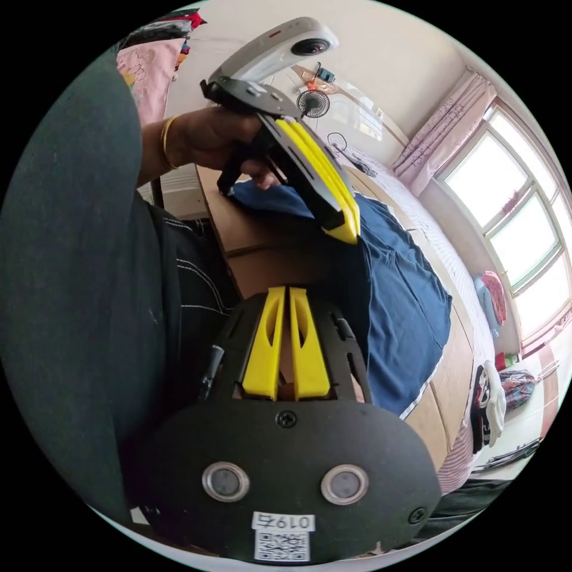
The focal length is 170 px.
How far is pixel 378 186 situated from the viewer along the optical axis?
31.46 inches

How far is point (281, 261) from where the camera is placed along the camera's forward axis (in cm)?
25.6

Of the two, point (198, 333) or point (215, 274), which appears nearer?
point (198, 333)

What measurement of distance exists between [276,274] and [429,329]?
0.390m

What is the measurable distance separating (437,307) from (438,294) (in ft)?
0.216

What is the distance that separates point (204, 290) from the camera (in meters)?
0.167

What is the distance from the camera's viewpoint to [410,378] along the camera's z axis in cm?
23.3

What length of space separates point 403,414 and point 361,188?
79.5cm

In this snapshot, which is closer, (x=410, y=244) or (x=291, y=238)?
(x=291, y=238)

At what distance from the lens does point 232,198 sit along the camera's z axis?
11.08 inches

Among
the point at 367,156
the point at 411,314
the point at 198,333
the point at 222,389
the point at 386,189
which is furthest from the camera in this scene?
the point at 367,156

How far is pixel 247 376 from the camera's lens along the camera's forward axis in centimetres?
6.3

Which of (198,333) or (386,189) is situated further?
(386,189)

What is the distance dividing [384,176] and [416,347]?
169.2cm

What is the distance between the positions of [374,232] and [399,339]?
0.285 m

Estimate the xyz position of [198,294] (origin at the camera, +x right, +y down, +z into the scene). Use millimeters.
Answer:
(-92, 2, 156)

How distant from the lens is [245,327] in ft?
0.278

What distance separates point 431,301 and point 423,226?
3.204 ft

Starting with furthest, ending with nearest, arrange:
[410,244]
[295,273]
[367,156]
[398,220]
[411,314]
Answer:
[367,156]
[398,220]
[410,244]
[411,314]
[295,273]

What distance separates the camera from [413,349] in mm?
265

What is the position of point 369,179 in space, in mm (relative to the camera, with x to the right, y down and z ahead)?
(486, -676, 809)

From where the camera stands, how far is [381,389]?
205 millimetres

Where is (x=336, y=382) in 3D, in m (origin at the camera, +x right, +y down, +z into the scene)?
(0.019, 0.037, 0.060)
